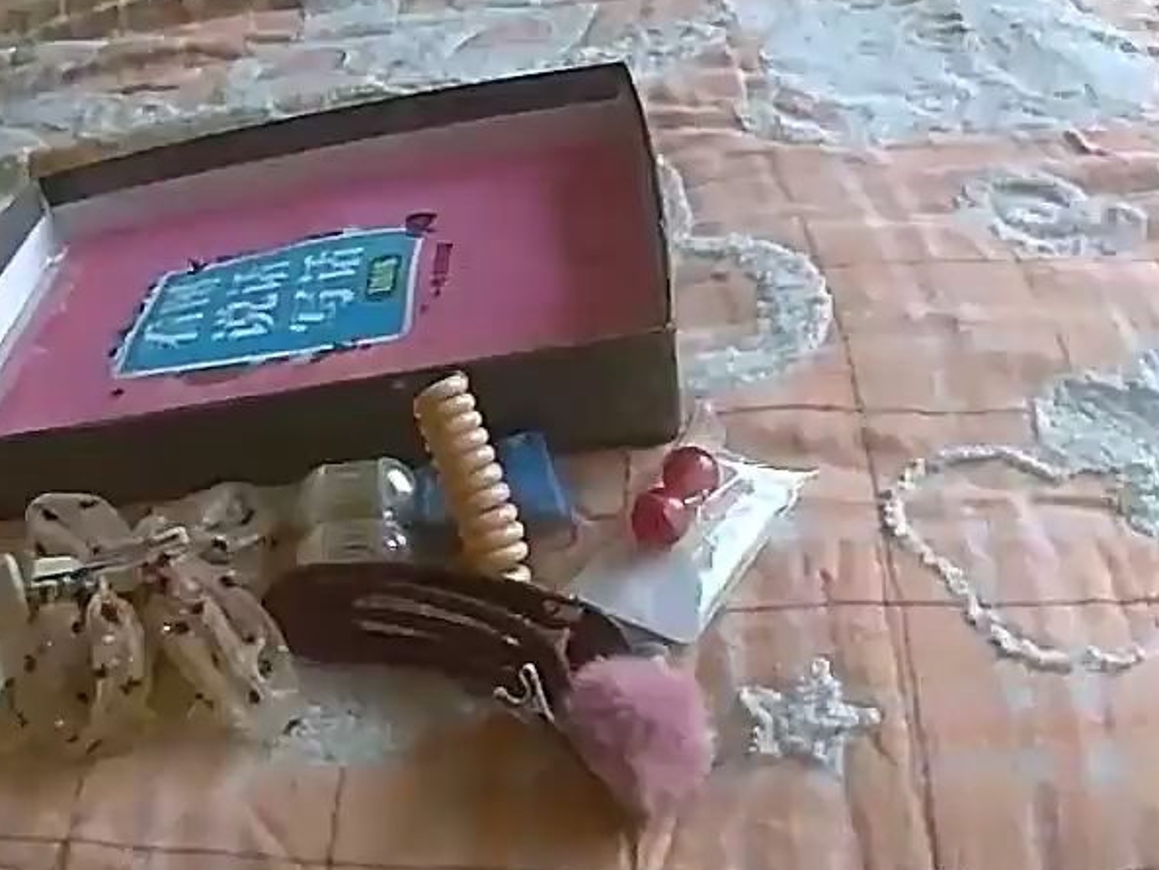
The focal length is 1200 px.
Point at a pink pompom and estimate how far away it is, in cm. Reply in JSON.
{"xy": [640, 736], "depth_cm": 27.6}
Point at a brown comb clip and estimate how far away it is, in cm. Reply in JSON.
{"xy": [432, 619], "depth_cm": 33.3}
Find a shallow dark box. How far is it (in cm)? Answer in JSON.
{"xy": [299, 453], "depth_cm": 39.3}
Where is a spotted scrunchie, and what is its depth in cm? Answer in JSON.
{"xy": [121, 656], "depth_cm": 32.7}
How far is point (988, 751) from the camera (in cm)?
27.5
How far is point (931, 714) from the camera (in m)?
0.286
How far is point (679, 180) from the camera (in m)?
0.492
